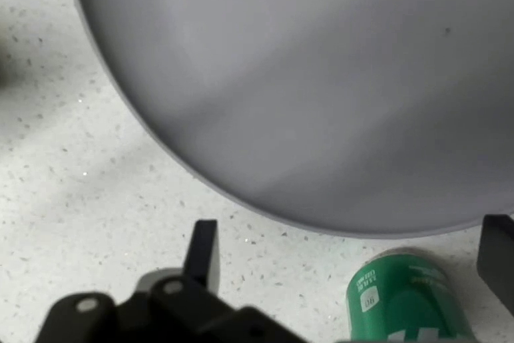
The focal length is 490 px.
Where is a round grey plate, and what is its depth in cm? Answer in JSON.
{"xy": [388, 88], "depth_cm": 22.1}
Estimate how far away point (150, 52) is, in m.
0.22
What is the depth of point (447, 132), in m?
0.23
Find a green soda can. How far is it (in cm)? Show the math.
Location: (400, 298)
Edge pixels: (346, 296), (454, 296)
Span in pixels = 454 − 346 = 108 px
Real span ≈ 5.2 cm
Distance = focal length × real span / span in pixels = 490 × 5.2 / 108 = 23.6 cm
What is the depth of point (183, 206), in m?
0.26
